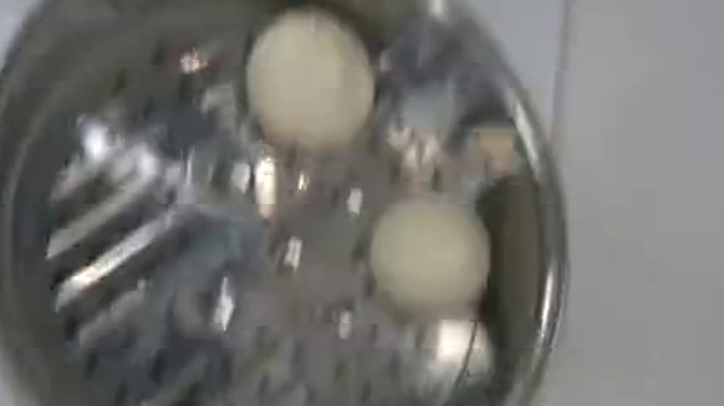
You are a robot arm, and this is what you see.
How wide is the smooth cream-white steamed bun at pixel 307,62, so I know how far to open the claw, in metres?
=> 0.070 metres
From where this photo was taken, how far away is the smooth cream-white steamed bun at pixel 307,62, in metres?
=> 0.314 metres
